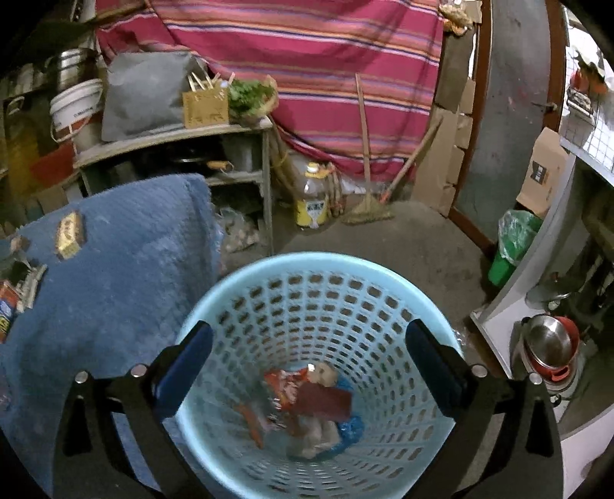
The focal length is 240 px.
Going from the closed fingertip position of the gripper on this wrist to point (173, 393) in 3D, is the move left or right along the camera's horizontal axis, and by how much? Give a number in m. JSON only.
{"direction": "left", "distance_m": 0.048}

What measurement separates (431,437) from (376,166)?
1357 millimetres

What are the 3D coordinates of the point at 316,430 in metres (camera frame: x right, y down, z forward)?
(0.012, 0.247, 0.260)

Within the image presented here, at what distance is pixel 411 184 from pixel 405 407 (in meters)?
1.481

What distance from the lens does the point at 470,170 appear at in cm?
111.1

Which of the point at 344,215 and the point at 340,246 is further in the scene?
the point at 344,215

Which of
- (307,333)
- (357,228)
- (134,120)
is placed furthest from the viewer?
(357,228)

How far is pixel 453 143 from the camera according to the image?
3.798ft

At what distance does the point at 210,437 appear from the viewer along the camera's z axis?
0.396 ft

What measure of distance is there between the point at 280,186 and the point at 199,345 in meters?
1.101

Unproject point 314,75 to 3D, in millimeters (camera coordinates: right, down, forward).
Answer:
(33, -847, 908)

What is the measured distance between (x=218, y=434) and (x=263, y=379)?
185 mm

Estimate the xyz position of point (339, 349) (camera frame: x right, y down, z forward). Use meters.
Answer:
(0.048, 0.148, 0.335)

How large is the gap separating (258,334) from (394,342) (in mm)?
166

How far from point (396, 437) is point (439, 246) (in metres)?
1.168

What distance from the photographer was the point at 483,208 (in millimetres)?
1093

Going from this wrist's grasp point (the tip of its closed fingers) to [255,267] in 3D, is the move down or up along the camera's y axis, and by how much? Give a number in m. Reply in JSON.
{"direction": "up", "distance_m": 0.021}

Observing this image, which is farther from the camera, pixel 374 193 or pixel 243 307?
pixel 374 193

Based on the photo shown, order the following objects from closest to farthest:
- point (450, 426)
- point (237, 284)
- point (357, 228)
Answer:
point (450, 426) < point (237, 284) < point (357, 228)

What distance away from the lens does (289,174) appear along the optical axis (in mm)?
1068

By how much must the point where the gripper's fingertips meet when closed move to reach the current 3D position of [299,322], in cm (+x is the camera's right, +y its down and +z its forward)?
(-1.3, 5.7, 17.7)

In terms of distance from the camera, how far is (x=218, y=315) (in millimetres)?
202

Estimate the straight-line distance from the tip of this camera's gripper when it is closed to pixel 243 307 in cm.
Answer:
12.9

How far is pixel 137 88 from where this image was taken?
499 mm

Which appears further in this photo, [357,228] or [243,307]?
[357,228]

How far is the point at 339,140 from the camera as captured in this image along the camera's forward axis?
3.770 feet

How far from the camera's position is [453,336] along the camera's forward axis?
0.599ft
